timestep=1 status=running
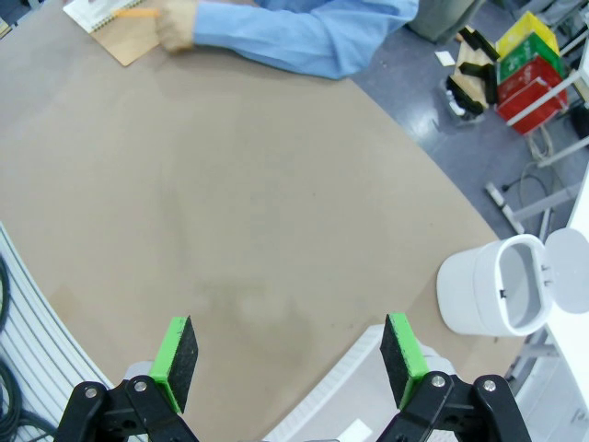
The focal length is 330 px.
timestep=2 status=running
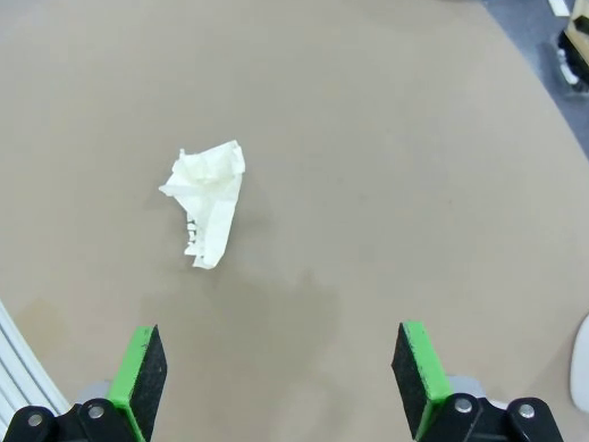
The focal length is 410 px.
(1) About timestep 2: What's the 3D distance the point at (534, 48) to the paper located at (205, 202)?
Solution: 1.788 m
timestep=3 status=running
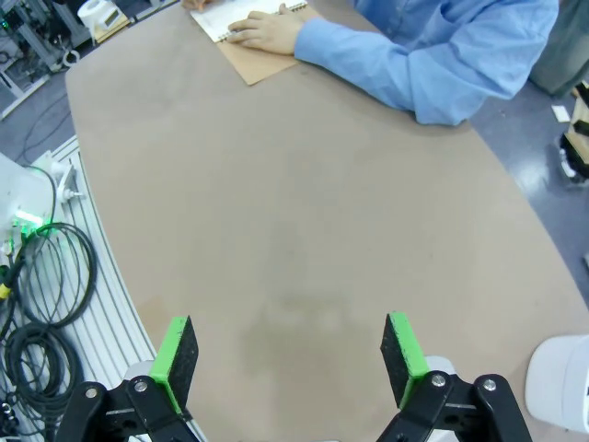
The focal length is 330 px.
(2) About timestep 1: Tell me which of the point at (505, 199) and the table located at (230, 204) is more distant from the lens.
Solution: the point at (505, 199)
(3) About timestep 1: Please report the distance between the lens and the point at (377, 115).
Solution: 0.535 m
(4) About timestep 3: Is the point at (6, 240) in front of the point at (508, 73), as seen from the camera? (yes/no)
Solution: no
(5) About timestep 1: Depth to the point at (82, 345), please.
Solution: 0.370 m
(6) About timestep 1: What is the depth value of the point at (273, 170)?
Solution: 0.475 m
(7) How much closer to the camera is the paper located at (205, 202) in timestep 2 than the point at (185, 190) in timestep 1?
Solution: 0.124 m
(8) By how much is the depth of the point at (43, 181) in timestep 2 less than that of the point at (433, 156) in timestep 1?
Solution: 1.312 m
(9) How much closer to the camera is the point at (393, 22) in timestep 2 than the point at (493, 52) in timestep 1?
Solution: 1.494 m
